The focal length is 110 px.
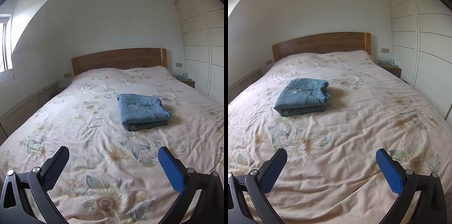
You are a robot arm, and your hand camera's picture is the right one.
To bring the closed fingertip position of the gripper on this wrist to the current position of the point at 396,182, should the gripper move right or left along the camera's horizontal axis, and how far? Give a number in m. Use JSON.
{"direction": "right", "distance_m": 0.054}

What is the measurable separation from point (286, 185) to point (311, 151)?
124mm

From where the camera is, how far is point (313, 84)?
1.879 ft

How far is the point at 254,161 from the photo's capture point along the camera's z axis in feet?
0.782

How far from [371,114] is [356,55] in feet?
4.170

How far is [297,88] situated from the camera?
51.7 cm

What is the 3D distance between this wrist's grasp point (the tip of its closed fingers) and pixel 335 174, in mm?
156

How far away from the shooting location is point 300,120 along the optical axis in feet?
1.316

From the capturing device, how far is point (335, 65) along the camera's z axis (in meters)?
1.135

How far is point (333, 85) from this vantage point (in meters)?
0.666

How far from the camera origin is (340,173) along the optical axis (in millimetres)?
237

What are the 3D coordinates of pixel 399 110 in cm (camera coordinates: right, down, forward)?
(27.2, -1.1, 43.4)

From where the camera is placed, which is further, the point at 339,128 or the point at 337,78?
the point at 337,78

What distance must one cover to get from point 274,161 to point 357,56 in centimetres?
157.1

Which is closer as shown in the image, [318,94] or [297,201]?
[297,201]

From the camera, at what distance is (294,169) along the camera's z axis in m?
0.238

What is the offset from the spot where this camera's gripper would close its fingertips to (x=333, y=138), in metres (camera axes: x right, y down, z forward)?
(-0.013, 0.039, 0.201)

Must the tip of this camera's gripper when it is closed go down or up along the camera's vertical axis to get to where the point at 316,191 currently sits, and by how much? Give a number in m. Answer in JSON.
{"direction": "down", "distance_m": 0.146}

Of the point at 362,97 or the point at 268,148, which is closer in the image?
the point at 268,148

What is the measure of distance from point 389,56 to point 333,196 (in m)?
2.120

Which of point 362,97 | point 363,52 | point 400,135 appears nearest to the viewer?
point 400,135

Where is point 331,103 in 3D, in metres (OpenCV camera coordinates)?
(-0.041, -0.041, 0.494)

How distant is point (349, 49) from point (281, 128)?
1725mm

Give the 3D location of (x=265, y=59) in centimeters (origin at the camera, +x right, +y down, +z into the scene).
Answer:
(-151.7, -113.0, 162.1)

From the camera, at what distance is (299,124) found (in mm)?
384

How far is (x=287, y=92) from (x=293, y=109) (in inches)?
4.46

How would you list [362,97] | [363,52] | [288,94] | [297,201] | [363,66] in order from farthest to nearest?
[363,52] → [363,66] → [362,97] → [288,94] → [297,201]
